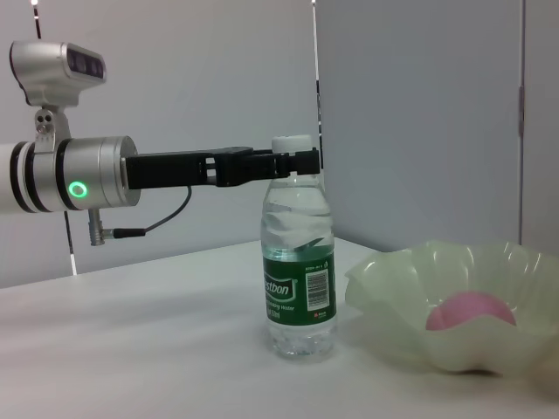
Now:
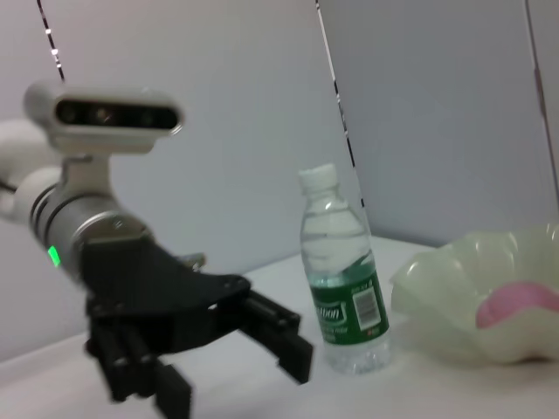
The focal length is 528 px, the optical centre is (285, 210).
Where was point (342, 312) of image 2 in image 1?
[292, 289]
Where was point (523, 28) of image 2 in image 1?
[516, 45]
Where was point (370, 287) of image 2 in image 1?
[325, 269]
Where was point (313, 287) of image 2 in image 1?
[266, 259]
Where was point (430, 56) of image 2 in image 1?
[418, 63]
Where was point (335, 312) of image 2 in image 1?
[285, 288]
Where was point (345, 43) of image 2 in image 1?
[336, 40]
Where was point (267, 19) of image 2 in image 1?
[263, 1]
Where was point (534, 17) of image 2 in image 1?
[529, 35]
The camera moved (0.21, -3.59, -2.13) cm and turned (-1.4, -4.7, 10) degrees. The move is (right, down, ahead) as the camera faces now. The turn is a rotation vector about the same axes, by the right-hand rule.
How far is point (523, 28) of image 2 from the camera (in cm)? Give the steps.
Same point in image 1: (516, 45)
Lens distortion: small
Corrected for the turn = (516, 45) rotated by (1.4, 4.7, -10) degrees = (536, -19)
Parallax in y = -19 - 28 = -47 px
Pixels from centre = -19 - 210 = -229 px
Depth = (focal length · move down - pixels from centre · move ahead) / parallax = (528 · (-3.59) - (-229) · (-2.13)) / (-47) = (-1895.52 - 487.77) / (-47) = -2383.29 / (-47) = 50.7 cm
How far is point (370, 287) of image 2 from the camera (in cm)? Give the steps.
Same point in image 1: (325, 269)
Lens distortion: small
Corrected for the turn = (325, 269) rotated by (1.4, 4.7, -10) degrees = (377, 245)
Parallax in y = 245 - 287 = -42 px
Pixels from centre = 245 - 210 = 35 px
Depth = (focal length · move down - pixels from centre · move ahead) / parallax = (528 · (-3.59) - 35 · (-2.13)) / (-42) = (-1895.52 - (-74.55)) / (-42) = -1820.97 / (-42) = 43.4 cm
